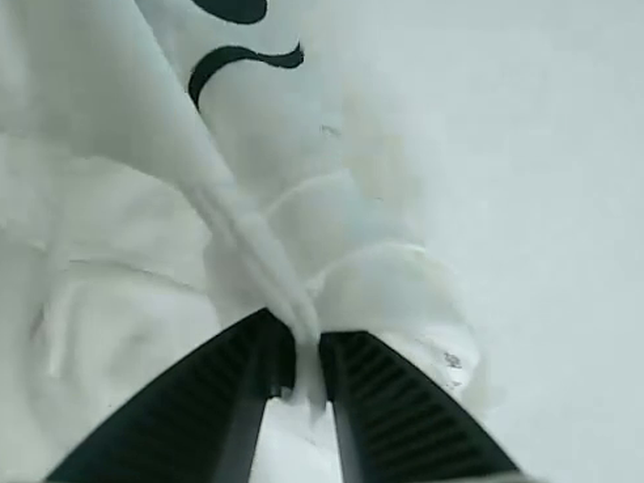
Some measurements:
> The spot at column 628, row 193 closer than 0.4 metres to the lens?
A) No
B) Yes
B)
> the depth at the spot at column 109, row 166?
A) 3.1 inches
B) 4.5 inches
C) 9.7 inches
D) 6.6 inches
D)
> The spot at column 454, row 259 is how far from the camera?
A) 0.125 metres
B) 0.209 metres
B)
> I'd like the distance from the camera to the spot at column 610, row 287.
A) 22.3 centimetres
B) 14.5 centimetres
A)
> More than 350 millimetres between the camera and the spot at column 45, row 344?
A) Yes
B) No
B)
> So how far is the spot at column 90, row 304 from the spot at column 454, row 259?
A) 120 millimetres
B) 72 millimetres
A)
